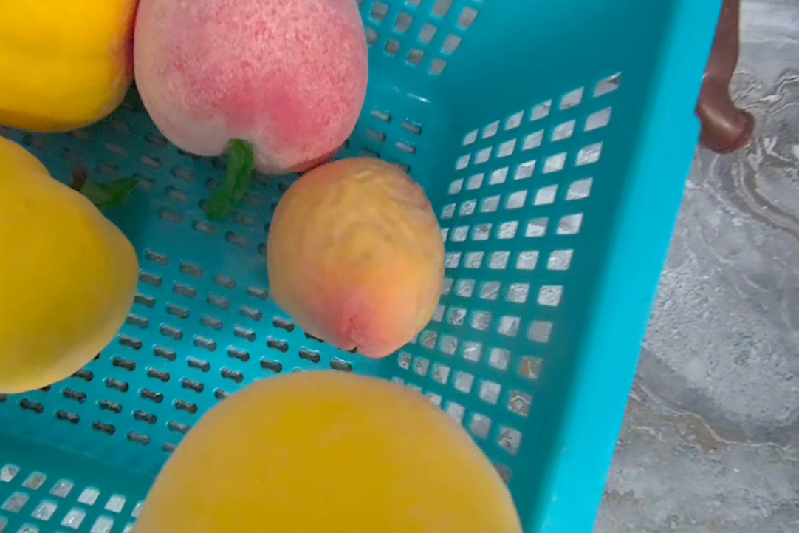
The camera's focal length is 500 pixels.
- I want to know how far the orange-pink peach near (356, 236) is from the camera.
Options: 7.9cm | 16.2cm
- 16.2cm
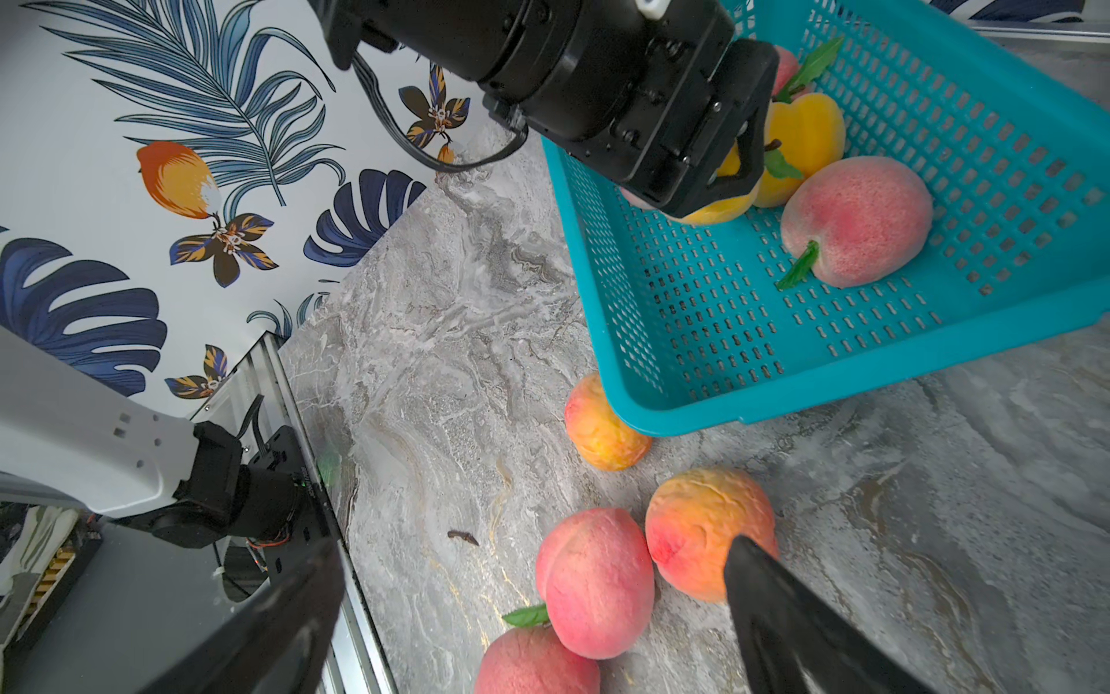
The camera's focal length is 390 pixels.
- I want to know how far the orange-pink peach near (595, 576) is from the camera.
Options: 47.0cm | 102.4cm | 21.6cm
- 21.6cm
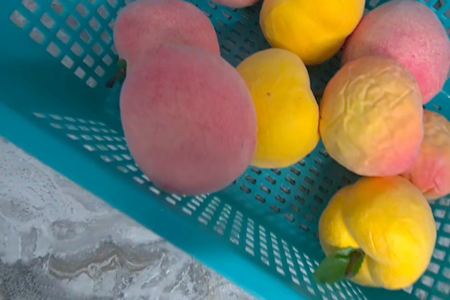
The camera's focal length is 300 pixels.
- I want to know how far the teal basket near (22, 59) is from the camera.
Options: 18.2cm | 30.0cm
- 18.2cm
